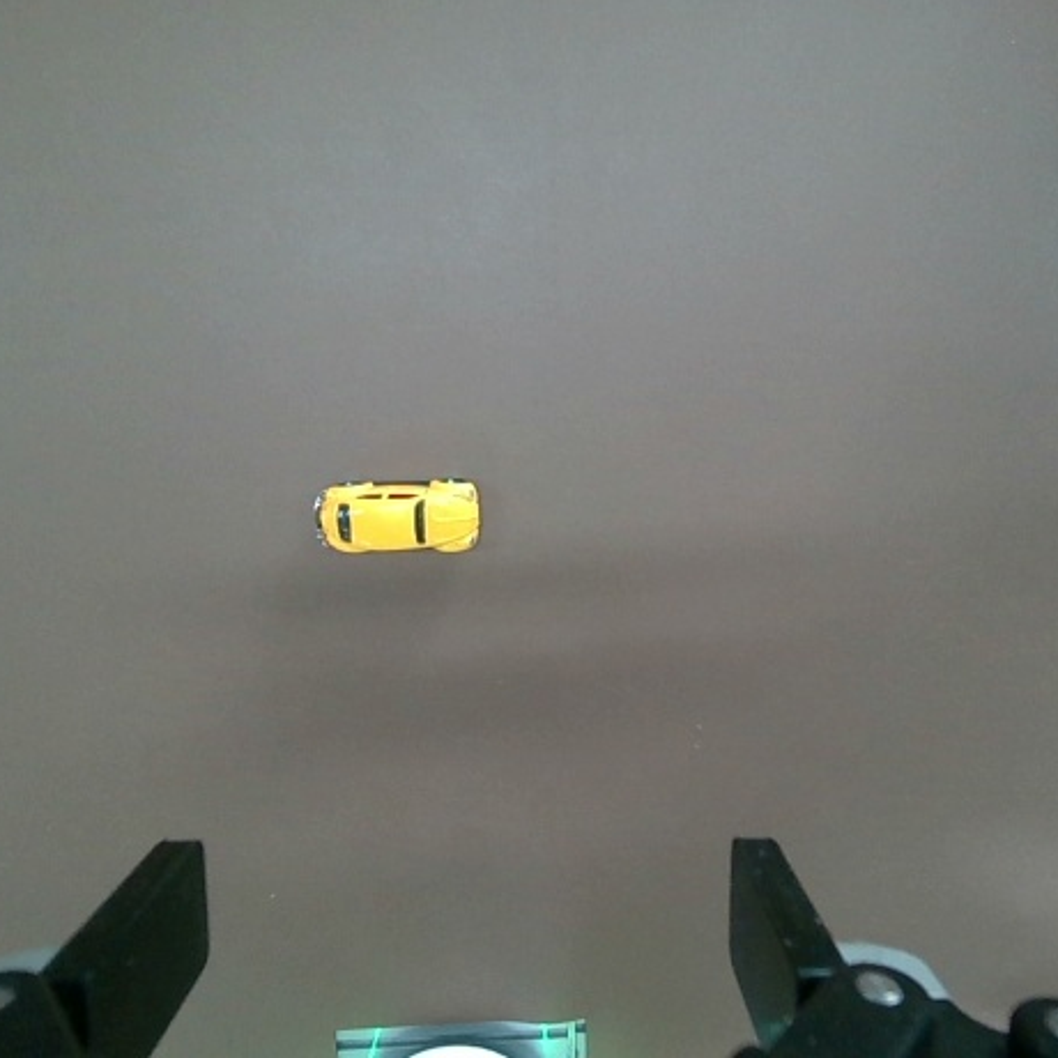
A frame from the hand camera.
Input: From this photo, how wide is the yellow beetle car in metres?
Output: about 0.044 m
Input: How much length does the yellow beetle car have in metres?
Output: about 0.110 m
